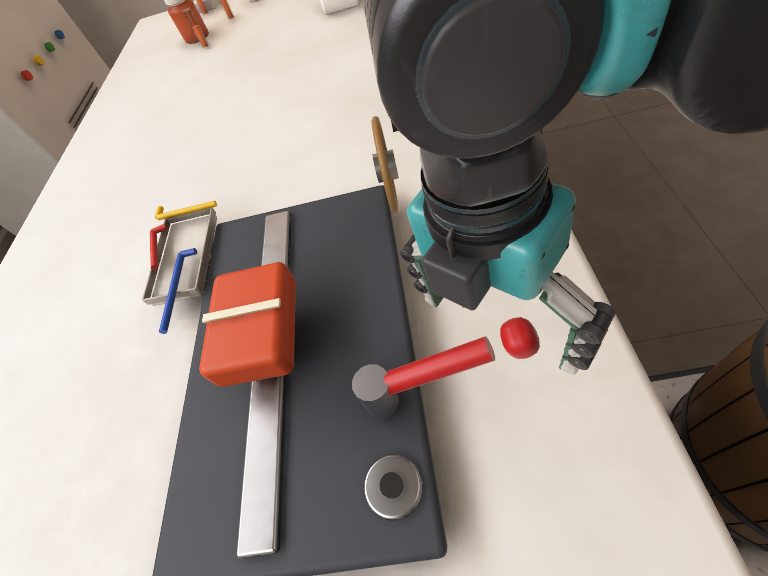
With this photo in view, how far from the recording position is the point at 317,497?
1.265 feet

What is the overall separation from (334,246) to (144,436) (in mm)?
339

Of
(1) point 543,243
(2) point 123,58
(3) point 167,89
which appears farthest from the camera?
(2) point 123,58

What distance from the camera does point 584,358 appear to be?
28.7 centimetres

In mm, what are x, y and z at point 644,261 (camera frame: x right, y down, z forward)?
(927, -94, 1435)

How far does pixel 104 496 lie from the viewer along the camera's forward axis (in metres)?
0.469

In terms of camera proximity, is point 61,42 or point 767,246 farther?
point 61,42

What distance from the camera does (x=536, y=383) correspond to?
440 millimetres

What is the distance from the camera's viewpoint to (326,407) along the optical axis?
43.4 centimetres

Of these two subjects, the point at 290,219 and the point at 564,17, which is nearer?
the point at 564,17

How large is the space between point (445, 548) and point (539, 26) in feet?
1.240

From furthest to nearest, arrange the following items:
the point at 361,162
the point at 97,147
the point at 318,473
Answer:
1. the point at 97,147
2. the point at 361,162
3. the point at 318,473

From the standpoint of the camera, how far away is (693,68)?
124mm

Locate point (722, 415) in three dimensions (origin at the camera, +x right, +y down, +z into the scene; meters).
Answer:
(0.604, 0.227, 0.719)

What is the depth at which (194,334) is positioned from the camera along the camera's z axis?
0.575 meters

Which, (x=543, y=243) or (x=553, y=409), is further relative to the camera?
(x=553, y=409)

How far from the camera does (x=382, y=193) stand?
603 mm

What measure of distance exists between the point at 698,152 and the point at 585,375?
175.5cm

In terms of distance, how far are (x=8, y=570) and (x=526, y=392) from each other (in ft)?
1.973

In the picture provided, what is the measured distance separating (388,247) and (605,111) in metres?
1.888

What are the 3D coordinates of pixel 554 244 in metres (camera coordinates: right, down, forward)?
(0.090, -0.023, 0.214)

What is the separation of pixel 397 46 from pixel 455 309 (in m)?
0.414

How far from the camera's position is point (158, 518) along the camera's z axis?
0.442 meters
